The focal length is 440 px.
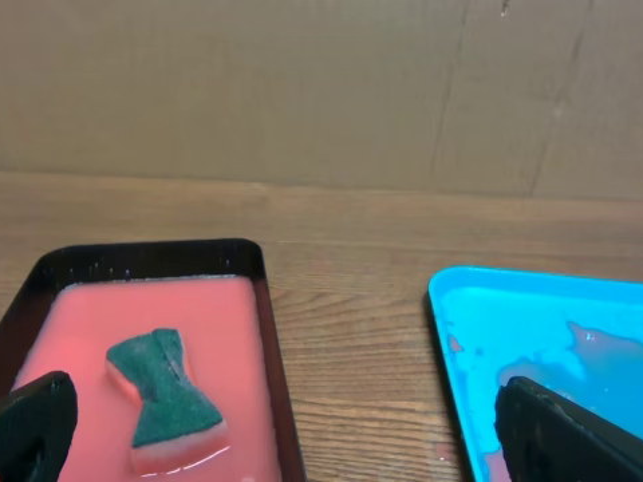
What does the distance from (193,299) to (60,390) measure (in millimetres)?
295

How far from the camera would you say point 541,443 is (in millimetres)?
84

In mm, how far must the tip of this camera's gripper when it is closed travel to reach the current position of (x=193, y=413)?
176

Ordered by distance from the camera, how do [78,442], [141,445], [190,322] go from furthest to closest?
[190,322] > [78,442] > [141,445]

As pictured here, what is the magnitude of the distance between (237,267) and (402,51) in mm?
350

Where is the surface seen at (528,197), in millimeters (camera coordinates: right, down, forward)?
(291, -62, 637)

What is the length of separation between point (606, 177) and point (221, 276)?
1.809 feet

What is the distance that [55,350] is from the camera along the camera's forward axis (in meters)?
0.308

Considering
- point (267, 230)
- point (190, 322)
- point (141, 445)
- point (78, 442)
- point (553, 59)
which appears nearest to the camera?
point (141, 445)

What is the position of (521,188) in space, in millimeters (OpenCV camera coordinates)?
(282, -75, 637)

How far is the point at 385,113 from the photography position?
585 mm

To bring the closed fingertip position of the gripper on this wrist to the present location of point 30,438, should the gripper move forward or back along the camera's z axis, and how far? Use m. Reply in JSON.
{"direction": "back", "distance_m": 0.020}

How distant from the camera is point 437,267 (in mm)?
458

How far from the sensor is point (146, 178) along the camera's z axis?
611 millimetres

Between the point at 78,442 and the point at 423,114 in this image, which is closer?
the point at 78,442

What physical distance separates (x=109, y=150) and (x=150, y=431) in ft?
1.605

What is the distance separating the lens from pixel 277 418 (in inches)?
10.52

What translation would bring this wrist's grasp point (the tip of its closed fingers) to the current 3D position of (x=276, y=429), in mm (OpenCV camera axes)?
(-20, 83, 173)

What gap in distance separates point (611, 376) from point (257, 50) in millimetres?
498

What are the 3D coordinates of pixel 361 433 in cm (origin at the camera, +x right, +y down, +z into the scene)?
(2.5, 12.2, 27.8)

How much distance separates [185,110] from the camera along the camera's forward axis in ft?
1.899

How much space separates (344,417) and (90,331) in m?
0.206

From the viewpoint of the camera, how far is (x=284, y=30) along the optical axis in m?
0.536

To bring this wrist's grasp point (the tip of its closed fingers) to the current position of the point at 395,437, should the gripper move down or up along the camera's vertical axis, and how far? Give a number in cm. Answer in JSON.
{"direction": "down", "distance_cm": 9.0}

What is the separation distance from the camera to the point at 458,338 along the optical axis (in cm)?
36.1

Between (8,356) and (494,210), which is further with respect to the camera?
(494,210)

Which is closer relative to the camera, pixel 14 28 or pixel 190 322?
pixel 190 322
